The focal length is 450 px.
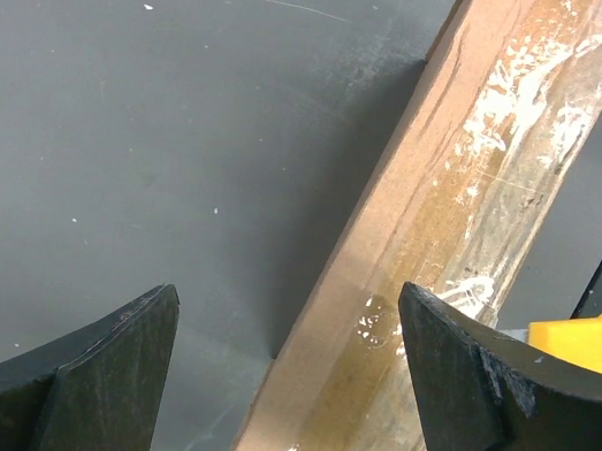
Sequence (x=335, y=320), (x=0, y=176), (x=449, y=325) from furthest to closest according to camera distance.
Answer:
(x=0, y=176), (x=335, y=320), (x=449, y=325)

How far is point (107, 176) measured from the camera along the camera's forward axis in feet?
1.097

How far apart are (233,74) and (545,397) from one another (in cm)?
32.1

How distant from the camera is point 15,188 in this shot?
329 mm

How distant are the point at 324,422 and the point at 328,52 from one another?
0.277 metres

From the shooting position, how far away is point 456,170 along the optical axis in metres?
0.163

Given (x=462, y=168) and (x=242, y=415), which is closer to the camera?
(x=462, y=168)

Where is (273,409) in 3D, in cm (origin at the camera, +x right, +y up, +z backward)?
(-1.0, -6.6, -15.9)

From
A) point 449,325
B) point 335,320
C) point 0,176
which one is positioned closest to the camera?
point 449,325

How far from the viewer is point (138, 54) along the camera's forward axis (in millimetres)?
336

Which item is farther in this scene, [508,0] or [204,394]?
[204,394]

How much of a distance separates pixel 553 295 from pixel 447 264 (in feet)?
0.813

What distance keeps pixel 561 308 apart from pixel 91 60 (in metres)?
0.411

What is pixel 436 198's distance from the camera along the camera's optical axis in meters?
0.163

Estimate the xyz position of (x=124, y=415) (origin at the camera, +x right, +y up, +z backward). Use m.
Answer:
(-0.041, -0.044, -0.101)

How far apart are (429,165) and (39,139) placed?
0.979ft

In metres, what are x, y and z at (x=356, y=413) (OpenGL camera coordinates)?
(0.020, -0.067, -0.158)

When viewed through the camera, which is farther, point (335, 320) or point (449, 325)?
point (335, 320)

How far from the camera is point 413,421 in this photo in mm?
158

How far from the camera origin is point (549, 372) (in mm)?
80

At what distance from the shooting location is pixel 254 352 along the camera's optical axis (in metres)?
0.342

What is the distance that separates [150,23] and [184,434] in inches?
12.38

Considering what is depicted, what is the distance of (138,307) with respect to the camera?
0.388 ft
